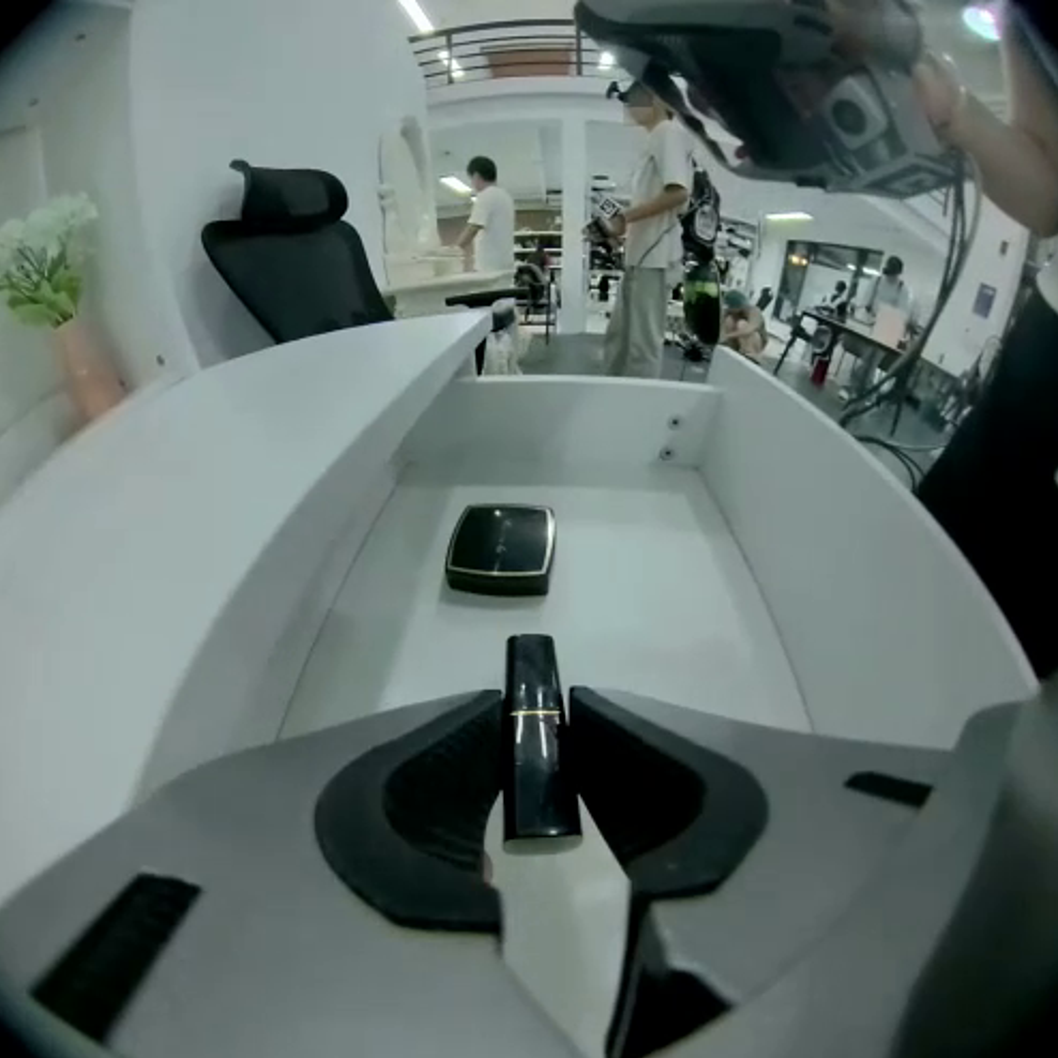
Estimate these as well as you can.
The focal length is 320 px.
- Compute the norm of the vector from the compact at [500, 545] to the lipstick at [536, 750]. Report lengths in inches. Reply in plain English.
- Just about 4.8 inches.
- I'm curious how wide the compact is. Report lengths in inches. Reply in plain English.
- I'd say 2.6 inches.
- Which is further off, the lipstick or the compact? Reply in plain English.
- The compact is more distant.
